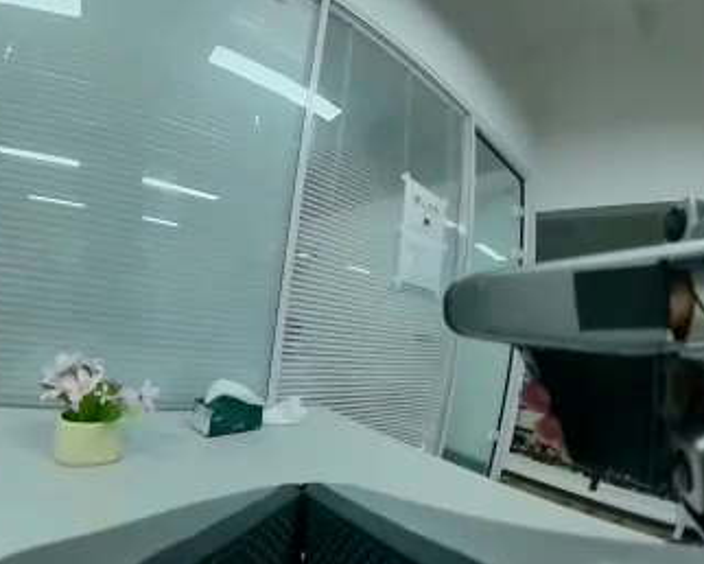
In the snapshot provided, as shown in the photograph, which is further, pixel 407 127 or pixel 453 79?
pixel 453 79

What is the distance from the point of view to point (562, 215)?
2.24m

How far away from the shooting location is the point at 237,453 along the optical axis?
0.58 metres

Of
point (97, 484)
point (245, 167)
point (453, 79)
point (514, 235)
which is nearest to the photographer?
point (97, 484)

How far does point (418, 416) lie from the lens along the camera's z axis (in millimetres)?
1462

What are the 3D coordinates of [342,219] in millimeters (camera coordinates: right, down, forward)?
(-31, -216, 1146)

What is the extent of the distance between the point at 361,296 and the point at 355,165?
479 mm

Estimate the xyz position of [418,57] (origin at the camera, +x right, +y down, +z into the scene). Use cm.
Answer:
(33.9, -104.4, 142.7)

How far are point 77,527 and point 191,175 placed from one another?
0.81m

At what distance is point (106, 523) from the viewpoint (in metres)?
0.28

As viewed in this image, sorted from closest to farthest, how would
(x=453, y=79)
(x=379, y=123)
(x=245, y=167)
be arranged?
(x=245, y=167)
(x=379, y=123)
(x=453, y=79)

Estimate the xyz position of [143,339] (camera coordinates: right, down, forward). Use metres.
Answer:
(-0.516, 0.139, 0.705)

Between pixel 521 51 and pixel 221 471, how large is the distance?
10.573 ft

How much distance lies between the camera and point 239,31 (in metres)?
0.88

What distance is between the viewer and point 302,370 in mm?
1031

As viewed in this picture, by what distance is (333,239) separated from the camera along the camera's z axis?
3.666 ft

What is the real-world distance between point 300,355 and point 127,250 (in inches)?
23.66

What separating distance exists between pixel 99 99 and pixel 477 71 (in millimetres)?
2036

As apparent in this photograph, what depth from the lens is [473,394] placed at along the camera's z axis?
1.82 m

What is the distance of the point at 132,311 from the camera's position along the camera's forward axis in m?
0.69

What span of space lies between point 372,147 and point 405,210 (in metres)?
0.29

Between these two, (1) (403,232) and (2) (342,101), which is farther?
(1) (403,232)

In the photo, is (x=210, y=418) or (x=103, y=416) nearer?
(x=103, y=416)
